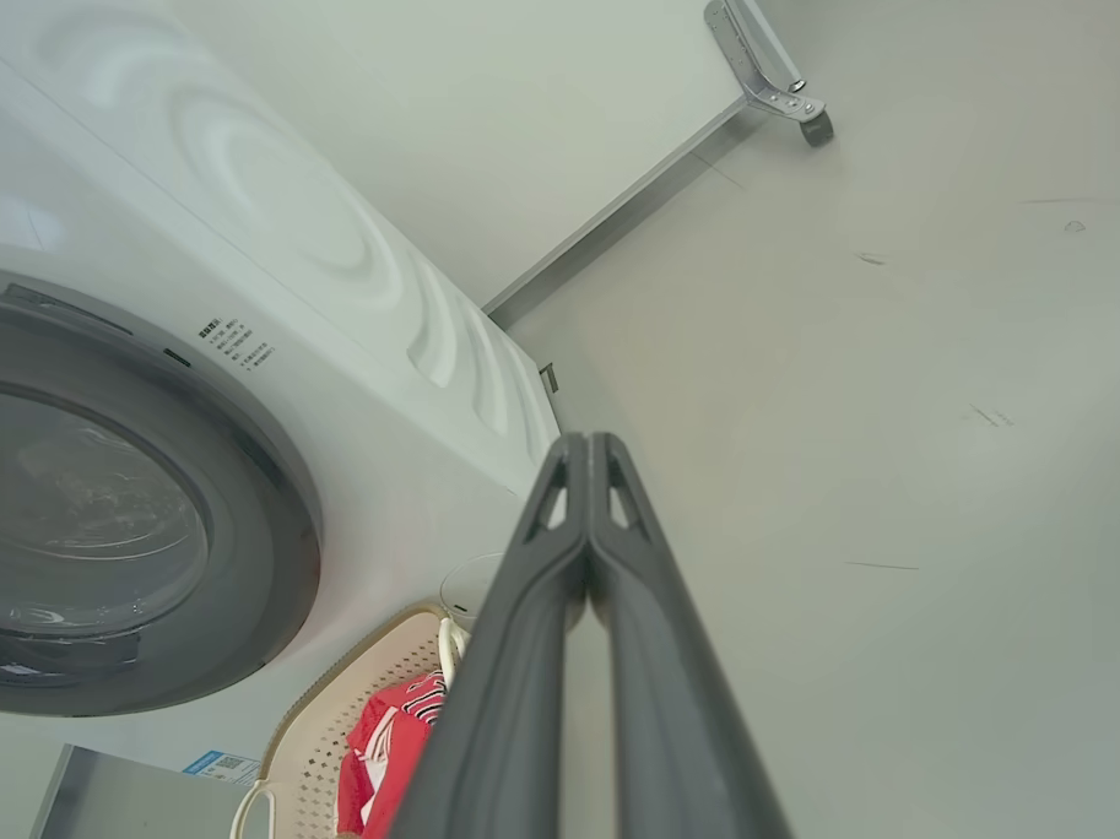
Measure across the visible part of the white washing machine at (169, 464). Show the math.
Real size: about 85.4 cm
Edges: (169, 17), (169, 767)
Size in pixels = 767 - 17 = 750 px
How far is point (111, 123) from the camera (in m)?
0.413
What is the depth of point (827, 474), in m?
0.585
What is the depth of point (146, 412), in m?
0.447
